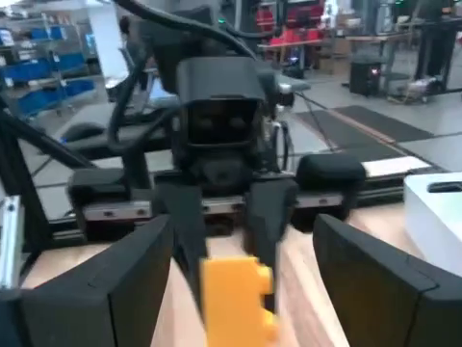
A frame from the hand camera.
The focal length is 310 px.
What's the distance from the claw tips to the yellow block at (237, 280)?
About 0.8 in from the yellow block at (237, 280).
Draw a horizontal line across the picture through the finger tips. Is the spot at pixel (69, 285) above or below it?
In the picture, the spot at pixel (69, 285) is below the finger tips.
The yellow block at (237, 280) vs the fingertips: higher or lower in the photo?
The yellow block at (237, 280) is lower in the photo.
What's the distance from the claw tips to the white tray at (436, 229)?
About 15.0 in from the white tray at (436, 229).
